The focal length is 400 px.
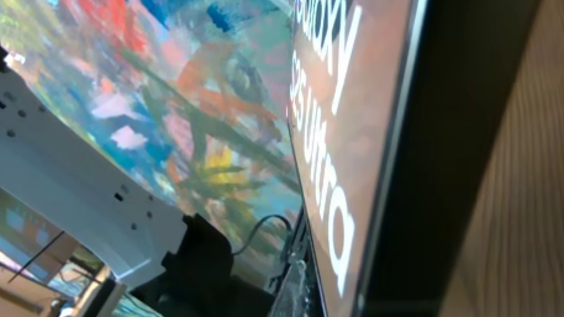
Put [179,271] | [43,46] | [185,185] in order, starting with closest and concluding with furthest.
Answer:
[179,271]
[43,46]
[185,185]

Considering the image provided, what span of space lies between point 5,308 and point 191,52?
320.4 cm

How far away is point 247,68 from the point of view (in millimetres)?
960

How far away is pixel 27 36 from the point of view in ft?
3.78

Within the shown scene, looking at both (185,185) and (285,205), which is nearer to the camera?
(285,205)

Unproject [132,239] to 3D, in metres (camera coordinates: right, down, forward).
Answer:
(-0.125, 0.069, 0.352)

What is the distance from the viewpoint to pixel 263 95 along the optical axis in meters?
1.00

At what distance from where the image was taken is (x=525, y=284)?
9.87 inches

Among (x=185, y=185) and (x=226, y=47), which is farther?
(x=185, y=185)

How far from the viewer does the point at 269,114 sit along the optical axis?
104.1 centimetres

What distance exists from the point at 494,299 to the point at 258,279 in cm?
27.5

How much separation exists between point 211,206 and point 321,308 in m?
1.43

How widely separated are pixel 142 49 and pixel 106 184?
780mm

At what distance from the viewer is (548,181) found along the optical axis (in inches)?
10.95

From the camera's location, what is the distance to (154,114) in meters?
1.21

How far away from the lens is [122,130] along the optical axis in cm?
131.8

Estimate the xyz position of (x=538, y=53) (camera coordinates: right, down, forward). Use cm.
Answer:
(25.2, -10.3, 36.9)

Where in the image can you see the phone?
(343, 85)
